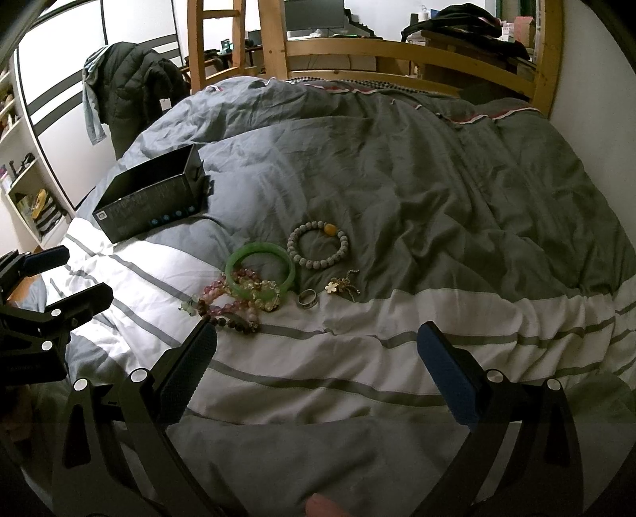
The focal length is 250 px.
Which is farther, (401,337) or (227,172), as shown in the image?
(227,172)

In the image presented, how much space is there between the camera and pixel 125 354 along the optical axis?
18.5cm

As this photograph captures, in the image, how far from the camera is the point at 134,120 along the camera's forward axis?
94.0 centimetres

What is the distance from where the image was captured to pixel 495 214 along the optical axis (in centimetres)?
26.5

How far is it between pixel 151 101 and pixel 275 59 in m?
0.78

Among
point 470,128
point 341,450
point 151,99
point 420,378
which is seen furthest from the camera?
point 151,99

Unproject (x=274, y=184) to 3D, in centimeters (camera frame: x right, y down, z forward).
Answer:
(-6.1, -10.2, 33.0)

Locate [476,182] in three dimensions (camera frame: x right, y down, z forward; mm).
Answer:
(237, -112, 301)

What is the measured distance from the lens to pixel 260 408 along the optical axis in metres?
0.16

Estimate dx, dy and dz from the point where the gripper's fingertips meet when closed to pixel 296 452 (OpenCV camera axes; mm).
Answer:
(-14, 77, -20)

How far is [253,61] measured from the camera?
1.62 metres

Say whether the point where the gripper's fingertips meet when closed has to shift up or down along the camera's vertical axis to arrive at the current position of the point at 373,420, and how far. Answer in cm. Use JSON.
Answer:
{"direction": "down", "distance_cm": 6.8}

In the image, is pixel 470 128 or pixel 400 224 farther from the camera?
pixel 470 128

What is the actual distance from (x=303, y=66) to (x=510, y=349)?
234.5cm

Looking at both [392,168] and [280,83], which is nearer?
[392,168]

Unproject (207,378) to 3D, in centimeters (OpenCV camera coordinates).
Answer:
(-9.6, 10.5, 17.9)

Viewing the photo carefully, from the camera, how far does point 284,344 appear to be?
20.4 centimetres

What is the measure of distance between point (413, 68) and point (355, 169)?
185.9 centimetres

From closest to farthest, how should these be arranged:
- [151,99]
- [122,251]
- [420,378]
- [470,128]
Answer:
[420,378] → [122,251] → [470,128] → [151,99]

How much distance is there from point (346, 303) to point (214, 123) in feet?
1.43

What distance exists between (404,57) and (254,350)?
97.7cm

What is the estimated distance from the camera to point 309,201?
1.000ft

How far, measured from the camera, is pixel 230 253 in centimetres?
27.1

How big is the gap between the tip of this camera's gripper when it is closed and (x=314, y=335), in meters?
0.08

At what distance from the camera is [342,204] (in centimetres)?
29.9

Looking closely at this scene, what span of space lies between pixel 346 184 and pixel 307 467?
31.8 cm

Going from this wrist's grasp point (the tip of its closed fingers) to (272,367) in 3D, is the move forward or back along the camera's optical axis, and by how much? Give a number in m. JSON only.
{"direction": "forward", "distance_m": 0.056}
